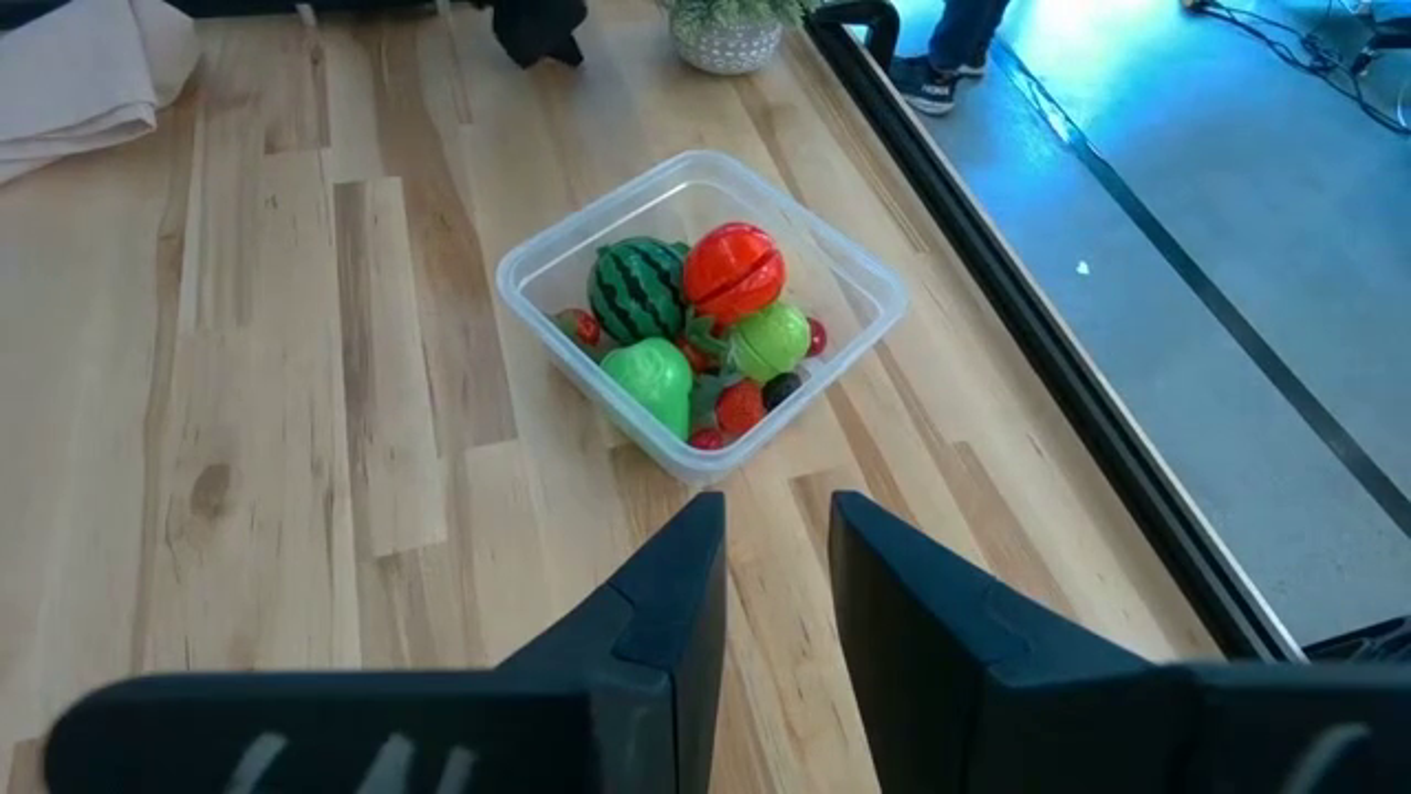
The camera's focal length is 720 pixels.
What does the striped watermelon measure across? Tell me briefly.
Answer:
The width of the striped watermelon is 5 cm.
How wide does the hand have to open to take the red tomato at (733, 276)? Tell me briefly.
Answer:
The true width of the red tomato at (733, 276) is 5 cm.
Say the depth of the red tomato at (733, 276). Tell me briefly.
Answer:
The distance from the camera to the red tomato at (733, 276) is 38 cm.
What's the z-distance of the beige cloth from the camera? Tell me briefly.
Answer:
From where the picture was taken, the beige cloth is about 47 cm away.
